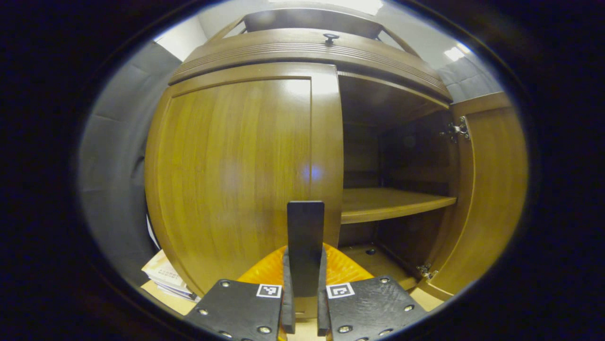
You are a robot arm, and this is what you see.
Q1. Which is closer: the spot at pixel (416, 172), the spot at pixel (290, 70)?
A1. The spot at pixel (290, 70)

Q2. In three-dimensional space, how far apart are the spot at pixel (194, 249) and the spot at pixel (353, 75)? (in cm)
A2. ~38.6 cm

Q3. how far away is the spot at pixel (268, 143) from the camera in this shot
(in cm)
A3. ~16.0 cm

